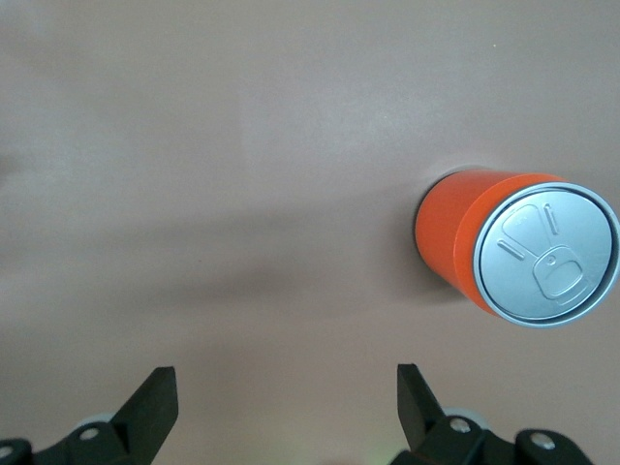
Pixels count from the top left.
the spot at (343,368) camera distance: 0.656m
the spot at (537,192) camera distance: 0.397m
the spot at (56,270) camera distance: 0.616m
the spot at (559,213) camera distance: 0.400m
